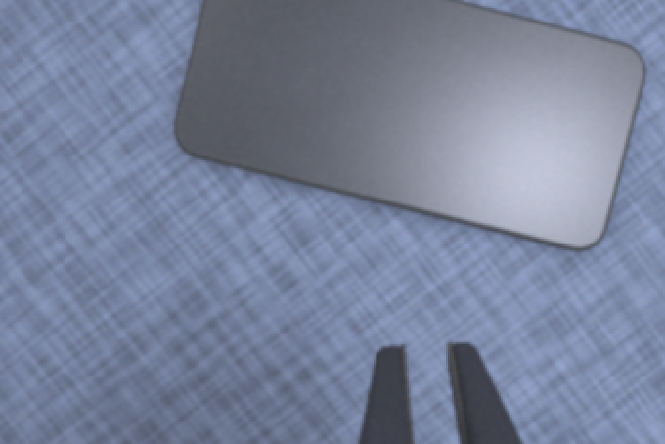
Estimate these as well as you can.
Q1. Which way should I jog the tool to line it up with point (47, 32), left or right?
A1. Measured against the claw, point (47, 32) lies left.

Q2. Under 0.09m from my fingertips to the phone?
A2. no

Q3. How far must I translate sideways so my jaws align with point (282, 243)?
A3. The left-right offset of point (282, 243) with respect to the end effector is 0.041m to the left.

Q4. Question for the scene: gripper goes 0.06m ahead in its facing direction — is point (47, 32) still beyond it?
A4. yes

